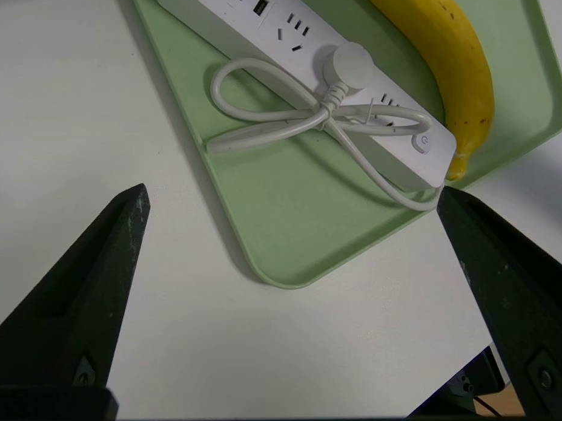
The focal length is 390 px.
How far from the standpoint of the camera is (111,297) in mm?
89

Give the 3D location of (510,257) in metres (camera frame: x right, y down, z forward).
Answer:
(0.053, 0.011, 0.092)

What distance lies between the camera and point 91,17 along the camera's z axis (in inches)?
8.92

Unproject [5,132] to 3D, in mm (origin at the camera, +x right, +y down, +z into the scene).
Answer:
(-150, -42, 204)

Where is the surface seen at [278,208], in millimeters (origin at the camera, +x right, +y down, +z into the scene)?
(-2, -1, 269)

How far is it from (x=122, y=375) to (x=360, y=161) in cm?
19.8

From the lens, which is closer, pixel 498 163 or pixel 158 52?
pixel 158 52

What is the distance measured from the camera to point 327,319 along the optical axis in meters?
0.284

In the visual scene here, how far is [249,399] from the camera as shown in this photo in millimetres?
255

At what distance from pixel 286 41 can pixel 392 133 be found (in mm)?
93

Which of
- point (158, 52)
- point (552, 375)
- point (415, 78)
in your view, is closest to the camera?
point (552, 375)

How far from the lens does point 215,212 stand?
25.2cm

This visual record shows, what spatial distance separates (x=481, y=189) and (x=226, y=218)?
0.242 m

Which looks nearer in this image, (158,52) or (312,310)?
(158,52)

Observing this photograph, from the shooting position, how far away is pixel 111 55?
0.230 meters

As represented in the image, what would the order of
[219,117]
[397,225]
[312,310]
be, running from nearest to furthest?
[219,117], [312,310], [397,225]

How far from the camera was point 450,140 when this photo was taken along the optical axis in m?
0.301

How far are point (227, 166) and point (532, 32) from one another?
357mm

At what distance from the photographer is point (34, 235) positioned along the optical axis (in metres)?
0.208

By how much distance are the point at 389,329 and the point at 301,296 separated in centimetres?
8.4

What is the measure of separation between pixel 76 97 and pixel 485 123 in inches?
11.74

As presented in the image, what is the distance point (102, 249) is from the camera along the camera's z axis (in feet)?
0.293

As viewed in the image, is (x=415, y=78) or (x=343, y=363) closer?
(x=343, y=363)
